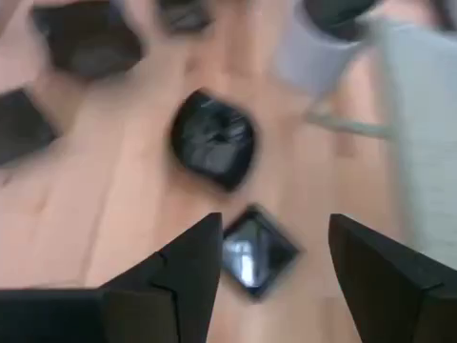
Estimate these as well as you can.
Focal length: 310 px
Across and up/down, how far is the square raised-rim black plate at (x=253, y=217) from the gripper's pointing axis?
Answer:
0.005 metres left, then 0.081 metres down
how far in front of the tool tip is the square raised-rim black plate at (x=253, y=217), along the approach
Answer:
Approximately 0.158 metres
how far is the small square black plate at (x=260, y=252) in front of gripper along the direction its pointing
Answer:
Approximately 0.135 metres
